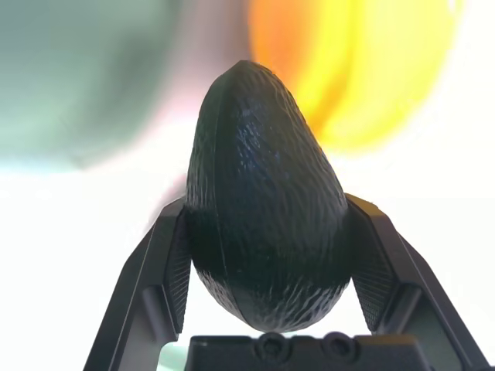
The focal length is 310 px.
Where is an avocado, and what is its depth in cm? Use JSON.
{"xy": [267, 212], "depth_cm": 9.5}
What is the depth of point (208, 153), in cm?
9.9
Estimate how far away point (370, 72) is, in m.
0.214
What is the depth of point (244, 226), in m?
0.097
